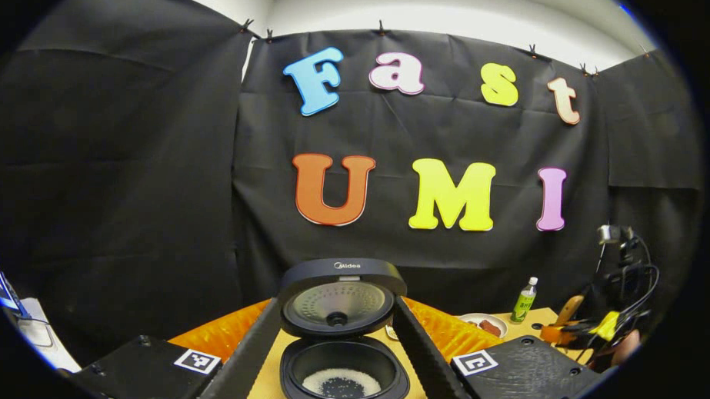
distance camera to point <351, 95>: 88 cm.
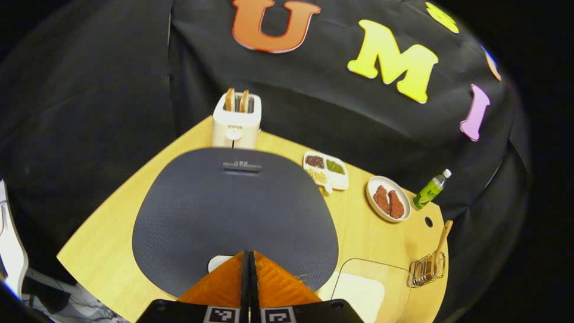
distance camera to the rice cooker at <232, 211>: 19 cm.
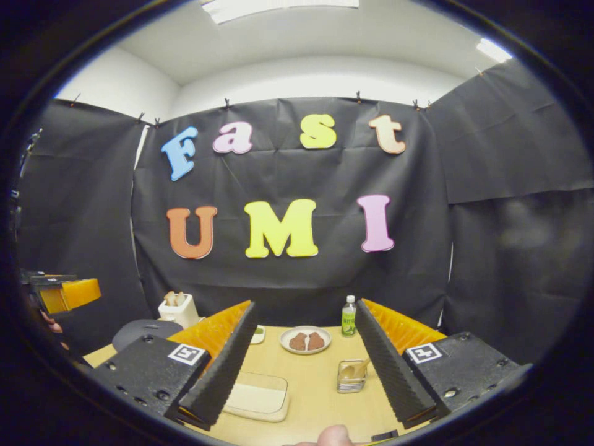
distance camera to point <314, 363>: 53 cm.
